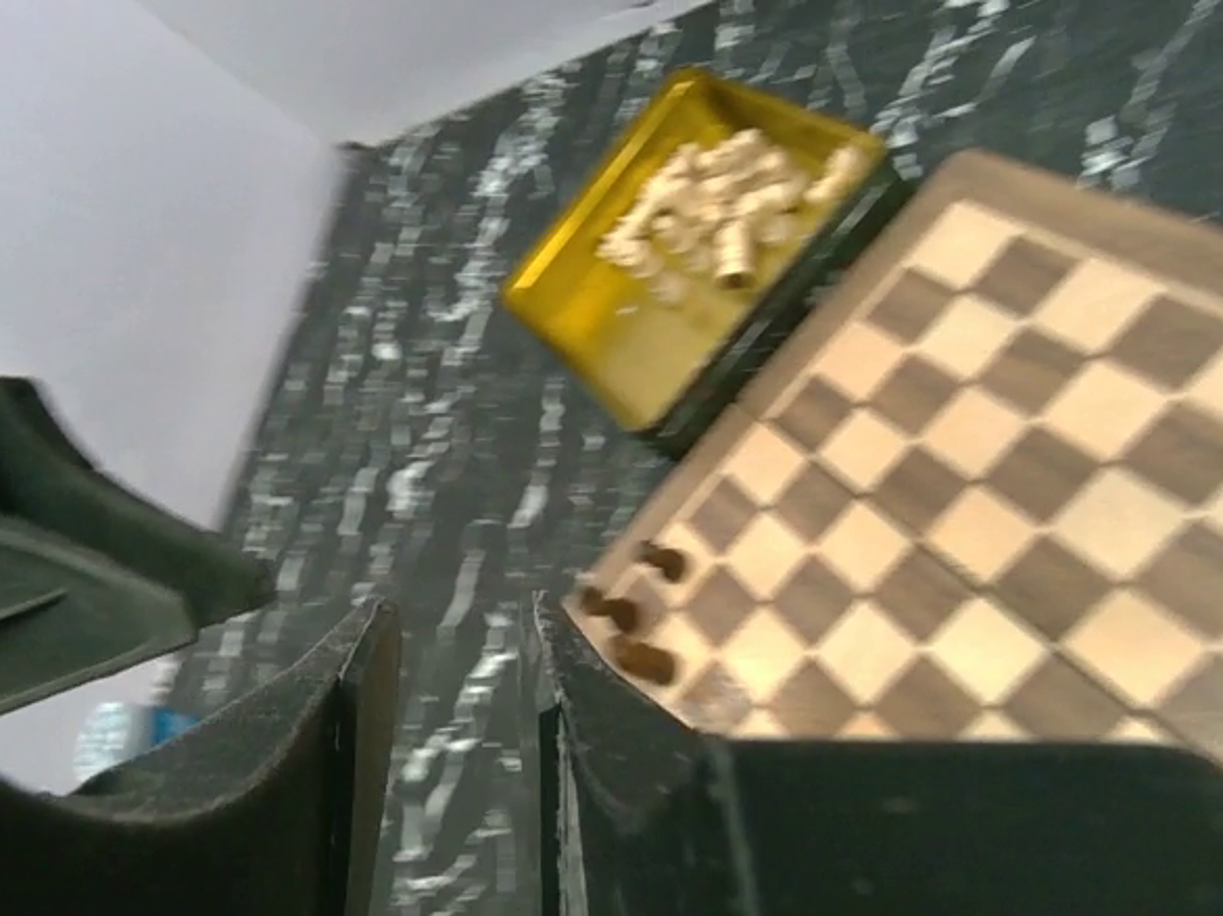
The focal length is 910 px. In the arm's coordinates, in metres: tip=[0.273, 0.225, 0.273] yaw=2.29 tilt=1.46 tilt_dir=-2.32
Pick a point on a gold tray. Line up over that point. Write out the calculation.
Gold tray: at (637, 345)
Where the gripper would land: (950, 828)
Gap right in the image ≈ -0.105 m
Gap up in the image ≈ 0.284 m
Image right, in the arm's axes = (cos(yaw), sin(yaw)) = (cos(2.29), sin(2.29)) = (-0.659, 0.752)
Image up, in the arm's axes = (-sin(yaw), cos(yaw)) = (-0.752, -0.659)
Move = gap right · image right + gap up · image up = -0.105 · (-0.659, 0.752) + 0.284 · (-0.752, -0.659) = (-0.144, -0.266) m
New position = tip + move = (0.273, 0.225) + (-0.144, -0.266) = (0.129, -0.041) m
Distance to move = √((-0.144)² + (-0.266)²) = 0.302 m
Lined up before the move (within 0.02 m)? 0.302 ≥ 0.02, so no
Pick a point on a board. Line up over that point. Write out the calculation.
Board: at (1017, 516)
Where the gripper would land: (950, 828)
Gap right in the image ≈ 0.049 m
Gap up in the image ≈ 0.099 m
Image right, in the arm's axes = (cos(yaw), sin(yaw)) = (cos(2.29), sin(2.29)) = (-0.659, 0.752)
Image up, in the arm's axes = (-sin(yaw), cos(yaw)) = (-0.752, -0.659)
Move = gap right · image right + gap up · image up = 0.049 · (-0.659, 0.752) + 0.099 · (-0.752, -0.659) = (-0.107, -0.028) m
New position = tip + move = (0.273, 0.225) + (-0.107, -0.028) = (0.166, 0.197) m
Distance to move = √((-0.107)² + (-0.028)²) = 0.111 m
Lined up before the move (within 0.02 m)? 0.111 ≥ 0.02, so no
